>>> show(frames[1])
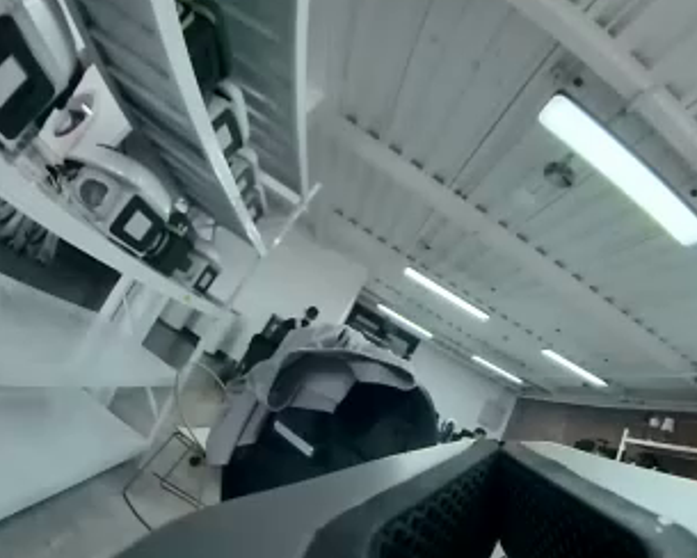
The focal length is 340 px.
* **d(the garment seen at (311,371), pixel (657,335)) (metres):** 4.0
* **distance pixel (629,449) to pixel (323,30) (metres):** 5.7
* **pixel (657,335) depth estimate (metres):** 2.7
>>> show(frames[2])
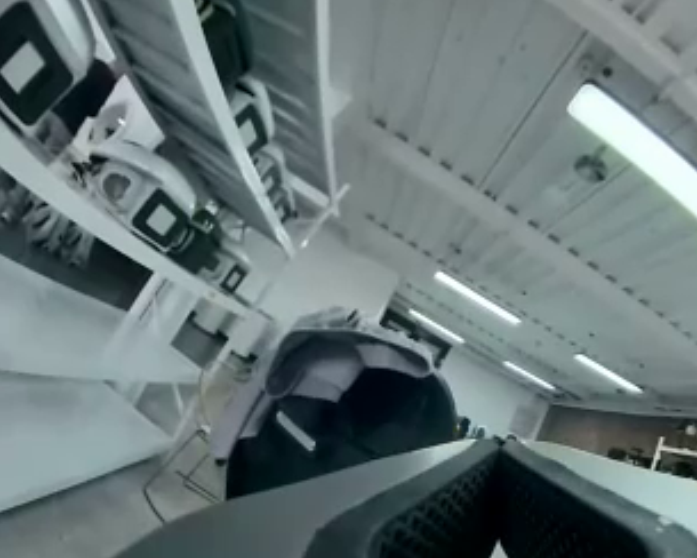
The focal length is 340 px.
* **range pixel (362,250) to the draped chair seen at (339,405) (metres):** 5.2
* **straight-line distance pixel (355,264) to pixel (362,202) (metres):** 1.3
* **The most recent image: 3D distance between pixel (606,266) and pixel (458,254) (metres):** 1.9
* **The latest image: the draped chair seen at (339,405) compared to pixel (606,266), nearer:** draped chair seen at (339,405)
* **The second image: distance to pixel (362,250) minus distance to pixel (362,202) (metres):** 1.0
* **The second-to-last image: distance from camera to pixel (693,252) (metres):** 1.6
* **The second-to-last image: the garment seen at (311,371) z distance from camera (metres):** 0.5
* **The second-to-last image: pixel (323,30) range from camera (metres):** 2.1
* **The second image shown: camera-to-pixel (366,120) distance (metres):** 3.0
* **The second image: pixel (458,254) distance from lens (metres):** 4.1
